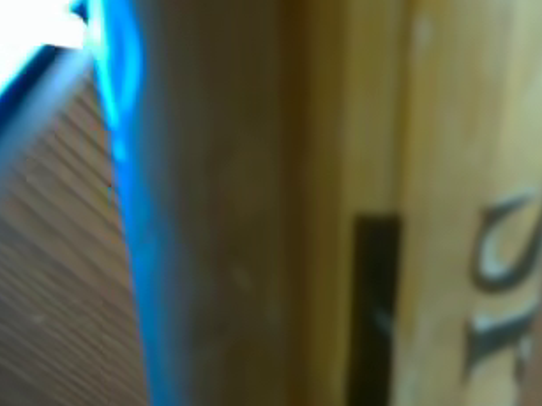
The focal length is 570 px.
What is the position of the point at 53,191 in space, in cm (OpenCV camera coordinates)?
(-7.9, -0.5, 22.1)

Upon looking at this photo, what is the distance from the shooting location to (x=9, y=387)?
199mm

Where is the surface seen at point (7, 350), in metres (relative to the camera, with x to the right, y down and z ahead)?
(-0.085, 0.048, 0.200)

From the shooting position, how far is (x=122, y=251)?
9.50 inches

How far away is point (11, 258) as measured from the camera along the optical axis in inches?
8.07

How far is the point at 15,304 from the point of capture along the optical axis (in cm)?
20.4

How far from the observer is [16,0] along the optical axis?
0.13m

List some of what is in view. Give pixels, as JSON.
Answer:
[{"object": "packet", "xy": [355, 168]}]

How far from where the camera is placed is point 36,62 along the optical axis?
0.438 ft

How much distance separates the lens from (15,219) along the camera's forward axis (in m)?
0.21

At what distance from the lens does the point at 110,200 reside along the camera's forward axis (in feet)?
0.79
